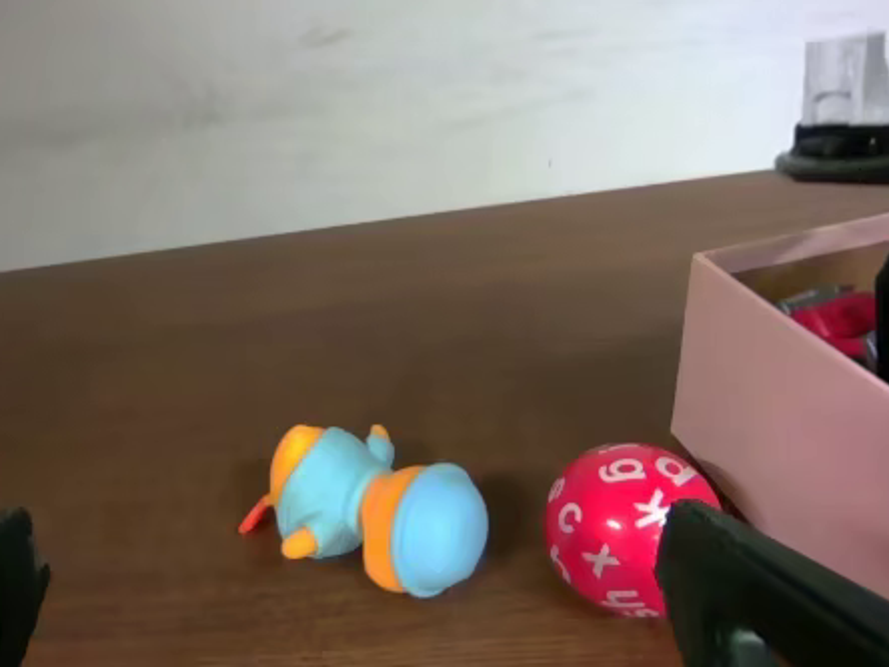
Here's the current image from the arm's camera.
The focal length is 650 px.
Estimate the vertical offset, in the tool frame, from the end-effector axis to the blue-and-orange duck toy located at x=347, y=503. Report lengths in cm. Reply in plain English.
The TCP, moving up or down in the gripper's own frame to center on the blue-and-orange duck toy located at x=347, y=503, needs to go 13 cm down.

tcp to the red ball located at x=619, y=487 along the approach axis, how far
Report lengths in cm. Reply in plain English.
In the pointing direction, the distance still to close between the jaws and the red ball located at x=619, y=487 is 11 cm.

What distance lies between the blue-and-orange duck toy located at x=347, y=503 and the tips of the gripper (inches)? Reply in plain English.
The gap from the gripper tips to the blue-and-orange duck toy located at x=347, y=503 is around 8 in.

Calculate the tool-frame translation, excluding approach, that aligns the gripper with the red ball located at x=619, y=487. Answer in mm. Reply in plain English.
The sideways and vertical offset from the gripper's axis to the red ball located at x=619, y=487 is 97 mm to the right and 92 mm down.

